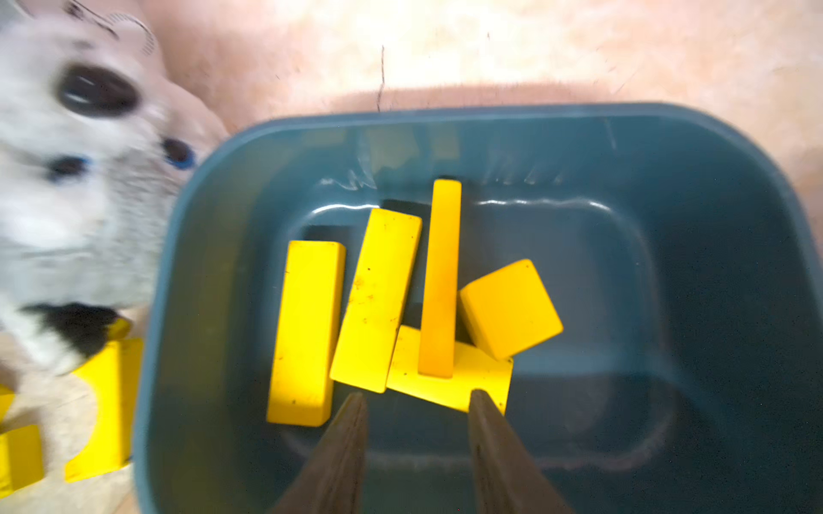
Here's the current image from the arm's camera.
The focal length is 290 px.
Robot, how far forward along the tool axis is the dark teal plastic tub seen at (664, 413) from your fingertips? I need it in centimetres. Approx. 3.5 cm.
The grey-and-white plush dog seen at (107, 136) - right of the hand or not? No.
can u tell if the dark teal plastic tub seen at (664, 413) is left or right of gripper Right.
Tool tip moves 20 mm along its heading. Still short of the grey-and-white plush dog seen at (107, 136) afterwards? Yes.
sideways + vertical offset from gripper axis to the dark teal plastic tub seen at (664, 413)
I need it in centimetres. Right 12.6 cm; down 4.6 cm.
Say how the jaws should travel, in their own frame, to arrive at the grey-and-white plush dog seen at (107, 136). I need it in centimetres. Left 12.1 cm; up 7.6 cm; forward 5.5 cm.
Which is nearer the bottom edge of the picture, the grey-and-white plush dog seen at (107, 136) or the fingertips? The fingertips.
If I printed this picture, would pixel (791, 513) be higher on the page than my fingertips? No.
